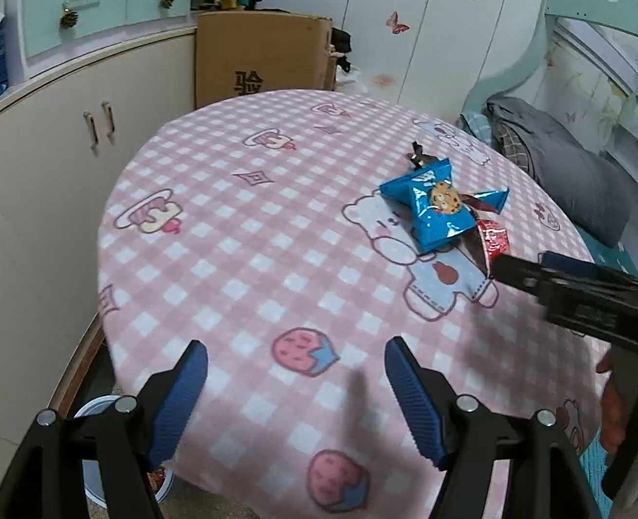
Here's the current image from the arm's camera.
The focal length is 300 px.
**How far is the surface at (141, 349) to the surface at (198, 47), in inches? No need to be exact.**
43

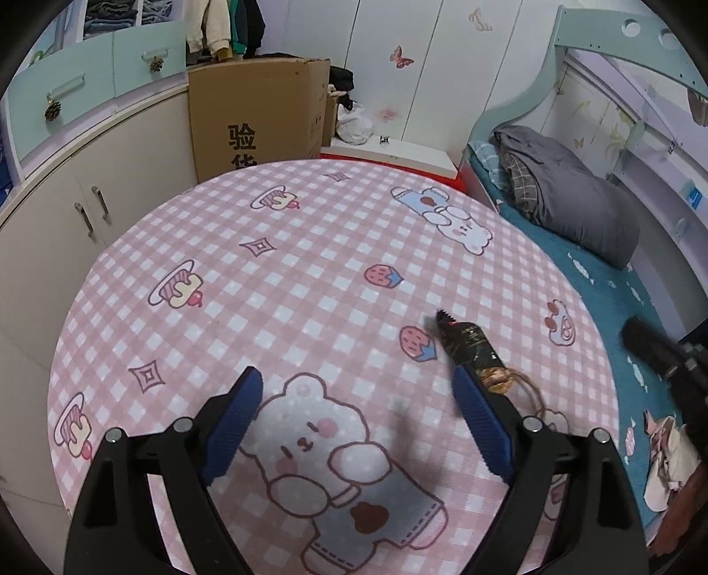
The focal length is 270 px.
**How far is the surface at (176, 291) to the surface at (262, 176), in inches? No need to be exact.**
8

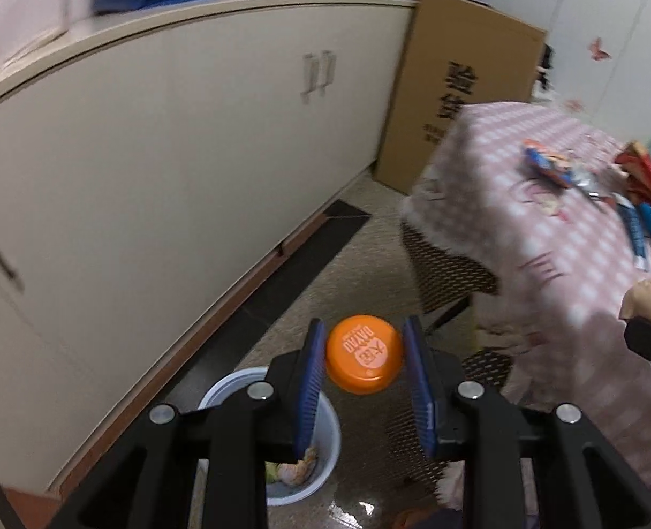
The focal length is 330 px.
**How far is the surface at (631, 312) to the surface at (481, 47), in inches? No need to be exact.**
41

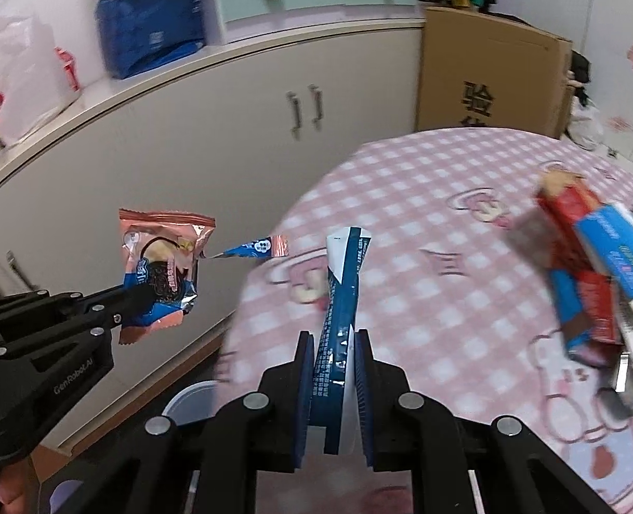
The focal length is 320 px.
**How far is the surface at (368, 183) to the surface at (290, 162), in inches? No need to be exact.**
22

